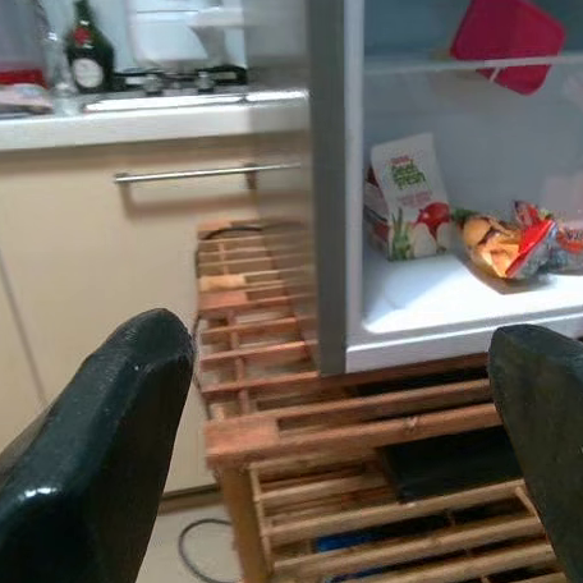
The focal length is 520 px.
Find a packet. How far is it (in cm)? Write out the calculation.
Location: (407, 211)
Opposite edges: (392, 142), (415, 258)
Span in the image = sqrt((415 - 392)^2 + (258 - 142)^2) = 118 px
Physical span: about 11.6 cm
Depth = focal length * physical span / span in the image = 520 * 11.6 / 118 = 51.1 cm
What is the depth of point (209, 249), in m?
0.715
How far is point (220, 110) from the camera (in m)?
0.720
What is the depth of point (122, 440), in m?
0.065
